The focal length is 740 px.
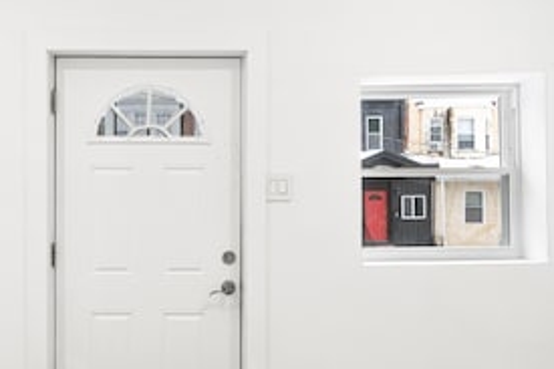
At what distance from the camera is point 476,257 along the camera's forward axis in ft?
12.6

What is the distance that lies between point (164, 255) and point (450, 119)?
1566 mm

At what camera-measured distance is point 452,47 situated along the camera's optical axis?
3724mm

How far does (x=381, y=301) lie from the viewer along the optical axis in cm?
358

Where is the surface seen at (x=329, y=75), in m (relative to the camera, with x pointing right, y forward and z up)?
(0.22, 3.61, 0.50)

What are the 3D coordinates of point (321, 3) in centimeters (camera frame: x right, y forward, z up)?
(19, 363, 83)

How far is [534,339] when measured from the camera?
12.1 feet

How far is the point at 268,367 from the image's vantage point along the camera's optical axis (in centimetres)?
346

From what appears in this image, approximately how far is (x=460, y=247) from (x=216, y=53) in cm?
153

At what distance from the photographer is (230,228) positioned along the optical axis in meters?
3.59

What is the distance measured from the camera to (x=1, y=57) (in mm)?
3350

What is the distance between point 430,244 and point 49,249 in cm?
186

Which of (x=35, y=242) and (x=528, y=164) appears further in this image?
(x=528, y=164)

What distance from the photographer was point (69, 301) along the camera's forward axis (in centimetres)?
342

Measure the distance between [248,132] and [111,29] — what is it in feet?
2.60

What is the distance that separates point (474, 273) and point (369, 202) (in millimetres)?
581

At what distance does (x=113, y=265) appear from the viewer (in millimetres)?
3477

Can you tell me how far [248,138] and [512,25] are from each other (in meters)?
1.33

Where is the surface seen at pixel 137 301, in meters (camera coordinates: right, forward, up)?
(-0.66, 3.48, -0.56)
